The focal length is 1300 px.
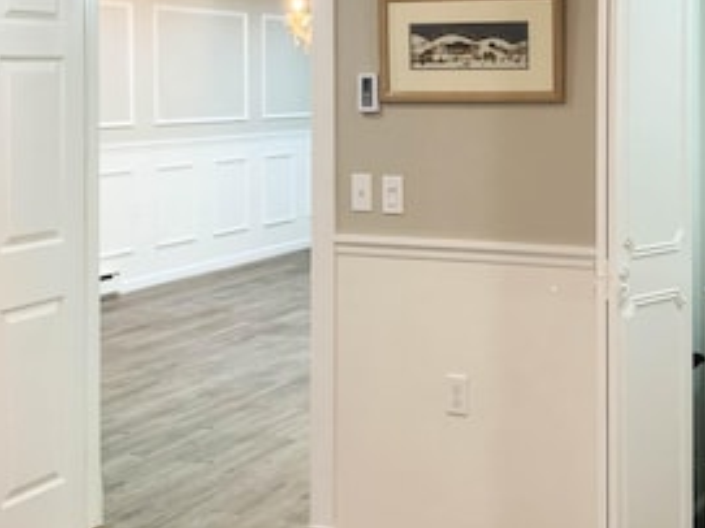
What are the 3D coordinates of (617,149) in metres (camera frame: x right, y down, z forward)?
(0.69, -0.30, 3.32)

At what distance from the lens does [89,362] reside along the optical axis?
454 cm

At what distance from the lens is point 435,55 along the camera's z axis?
3.81m

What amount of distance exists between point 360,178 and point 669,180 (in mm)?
962

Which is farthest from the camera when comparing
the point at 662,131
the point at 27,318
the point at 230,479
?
the point at 230,479

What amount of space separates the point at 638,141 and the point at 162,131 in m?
7.18

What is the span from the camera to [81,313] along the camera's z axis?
4499mm

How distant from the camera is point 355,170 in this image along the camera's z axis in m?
3.99

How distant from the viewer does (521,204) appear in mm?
3754

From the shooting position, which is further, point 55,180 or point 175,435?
point 175,435

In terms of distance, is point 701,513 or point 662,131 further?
point 701,513

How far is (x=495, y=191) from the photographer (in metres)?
3.79

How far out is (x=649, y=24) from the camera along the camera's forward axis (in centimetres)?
338

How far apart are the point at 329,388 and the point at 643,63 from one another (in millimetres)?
1438

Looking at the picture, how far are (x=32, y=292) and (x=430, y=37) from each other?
153cm

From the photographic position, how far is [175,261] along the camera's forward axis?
406 inches

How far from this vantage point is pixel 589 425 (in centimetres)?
373

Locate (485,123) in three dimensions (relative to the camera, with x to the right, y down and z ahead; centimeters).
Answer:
(39, -41, 379)

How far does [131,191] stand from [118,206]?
0.21m

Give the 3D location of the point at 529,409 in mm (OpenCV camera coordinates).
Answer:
(518, 422, 3816)

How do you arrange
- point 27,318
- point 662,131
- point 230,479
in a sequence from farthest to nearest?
point 230,479 > point 27,318 > point 662,131

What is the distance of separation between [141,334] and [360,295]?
14.2 feet

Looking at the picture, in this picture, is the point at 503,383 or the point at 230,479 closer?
the point at 503,383
